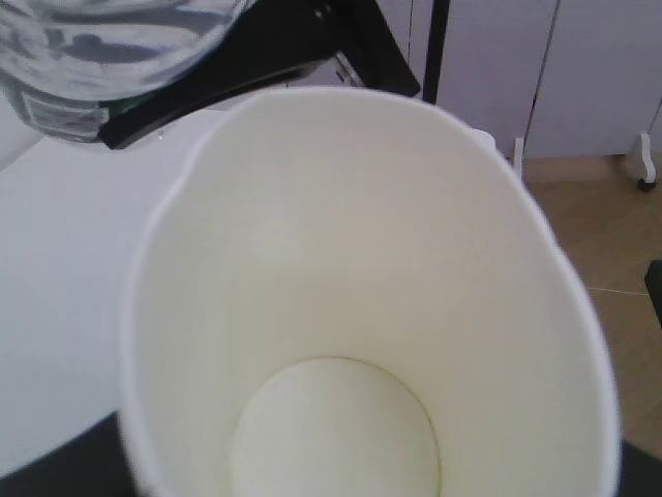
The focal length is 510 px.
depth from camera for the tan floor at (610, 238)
1558 mm
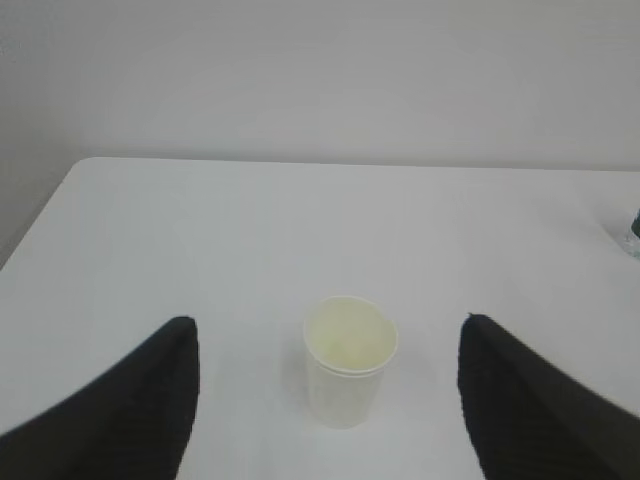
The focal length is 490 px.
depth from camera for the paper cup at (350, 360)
424 mm
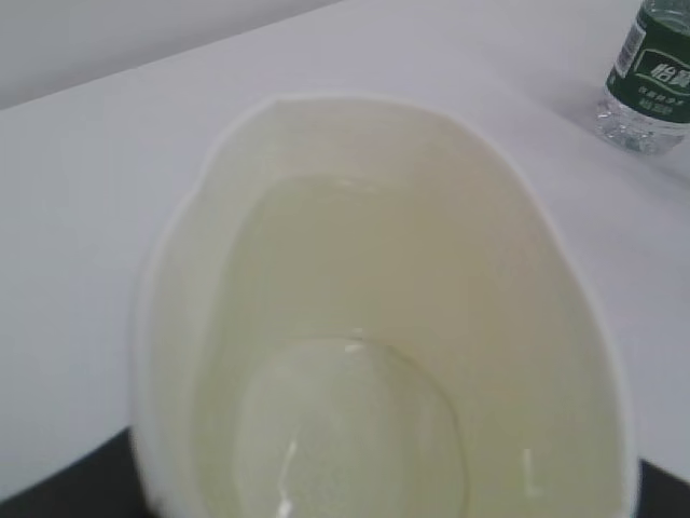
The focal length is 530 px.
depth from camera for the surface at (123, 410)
220 mm
